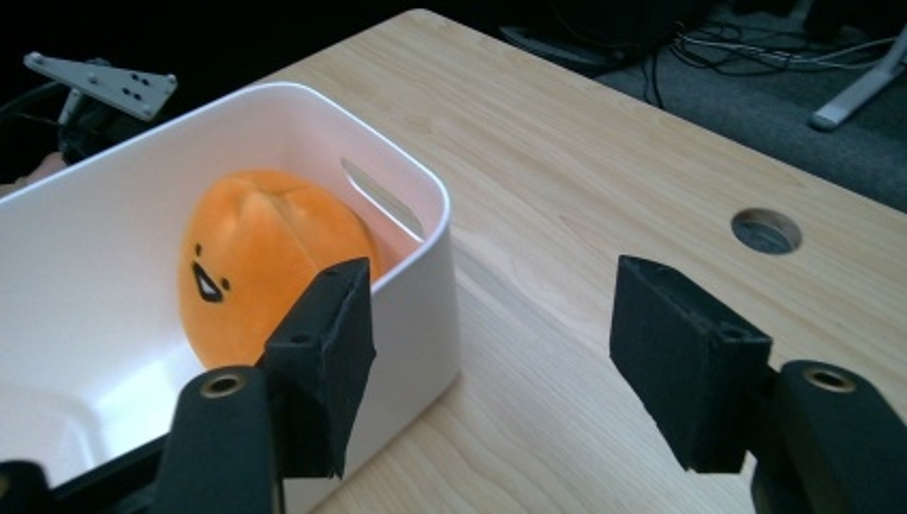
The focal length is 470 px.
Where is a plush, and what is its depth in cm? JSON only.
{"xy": [272, 230], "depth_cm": 21.3}
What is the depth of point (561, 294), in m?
0.344
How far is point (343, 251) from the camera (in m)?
0.234
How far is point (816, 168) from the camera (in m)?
1.308
